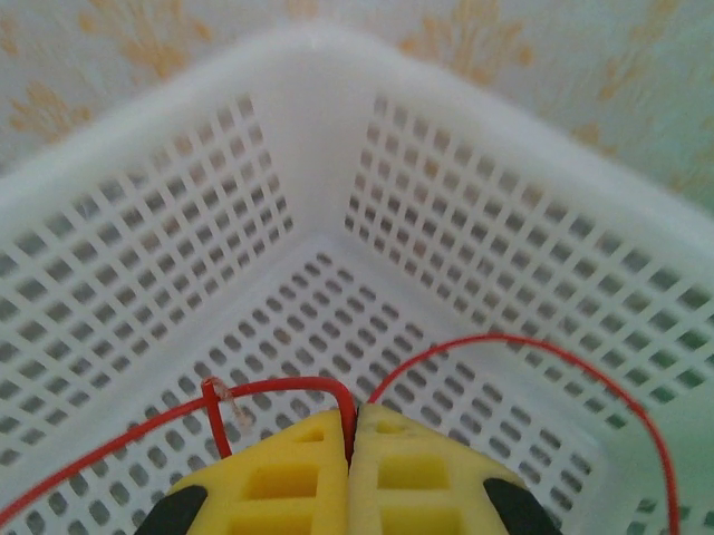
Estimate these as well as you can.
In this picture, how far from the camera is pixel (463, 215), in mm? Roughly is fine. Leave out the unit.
187
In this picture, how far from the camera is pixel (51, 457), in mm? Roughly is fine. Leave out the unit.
184
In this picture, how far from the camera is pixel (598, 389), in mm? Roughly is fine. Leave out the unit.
187
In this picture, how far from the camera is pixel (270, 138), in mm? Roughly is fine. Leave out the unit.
197
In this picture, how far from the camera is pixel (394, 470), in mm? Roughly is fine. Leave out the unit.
70
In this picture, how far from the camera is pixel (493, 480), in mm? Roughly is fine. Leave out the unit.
62
